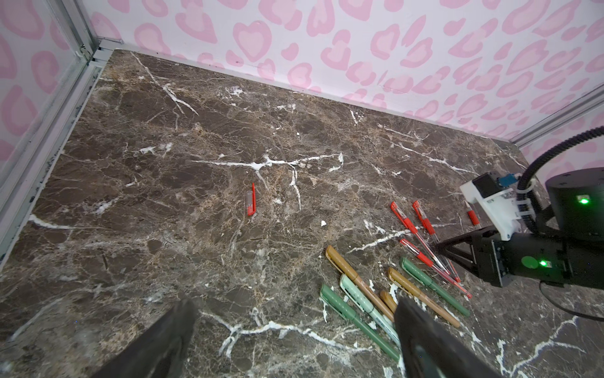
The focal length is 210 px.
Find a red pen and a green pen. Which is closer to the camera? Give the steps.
Red pen: pixel (403, 218), depth ≈ 39.9 cm
Green pen: pixel (407, 265), depth ≈ 35.3 cm
Compare the depths: 35.3 < 39.9
Closer: green pen
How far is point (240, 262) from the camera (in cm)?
28.6
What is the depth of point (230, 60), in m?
0.448
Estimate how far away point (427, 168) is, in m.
0.498
